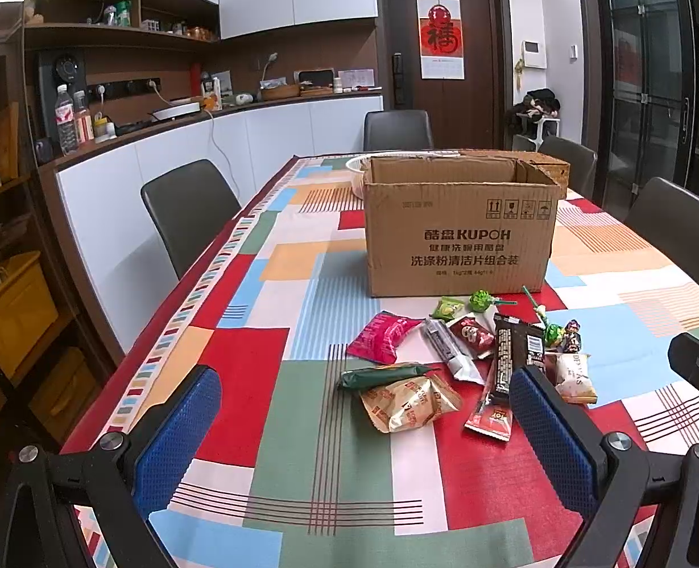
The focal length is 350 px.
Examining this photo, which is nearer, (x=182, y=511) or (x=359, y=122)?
(x=182, y=511)

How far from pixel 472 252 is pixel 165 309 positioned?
0.427 m

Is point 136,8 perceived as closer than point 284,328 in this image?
No

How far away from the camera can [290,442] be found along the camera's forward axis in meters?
0.274

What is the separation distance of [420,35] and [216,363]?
8.685ft

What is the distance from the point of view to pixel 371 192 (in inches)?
14.61

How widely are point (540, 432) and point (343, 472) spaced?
0.204 m

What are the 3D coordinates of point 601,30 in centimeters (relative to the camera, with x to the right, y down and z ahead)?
(145.9, -146.8, 122.2)

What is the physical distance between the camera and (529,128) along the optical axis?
2.055m

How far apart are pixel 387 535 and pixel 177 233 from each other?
91.2cm

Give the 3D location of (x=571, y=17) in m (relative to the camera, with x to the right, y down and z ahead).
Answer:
(1.388, -1.667, 1.378)

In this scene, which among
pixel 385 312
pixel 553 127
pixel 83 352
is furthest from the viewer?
pixel 553 127

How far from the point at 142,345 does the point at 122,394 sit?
0.085m

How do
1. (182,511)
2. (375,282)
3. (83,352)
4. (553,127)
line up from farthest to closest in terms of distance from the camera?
(553,127) > (83,352) > (375,282) > (182,511)

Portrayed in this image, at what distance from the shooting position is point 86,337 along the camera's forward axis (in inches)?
36.93

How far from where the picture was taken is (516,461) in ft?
0.756

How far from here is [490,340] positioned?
335 millimetres

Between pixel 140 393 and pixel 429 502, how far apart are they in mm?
306

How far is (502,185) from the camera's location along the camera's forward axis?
13.60 inches

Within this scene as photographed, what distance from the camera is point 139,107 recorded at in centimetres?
147.6

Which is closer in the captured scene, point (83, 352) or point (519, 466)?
point (519, 466)

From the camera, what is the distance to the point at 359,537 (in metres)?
0.197

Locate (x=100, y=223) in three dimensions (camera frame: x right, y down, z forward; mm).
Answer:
(-779, -177, 876)
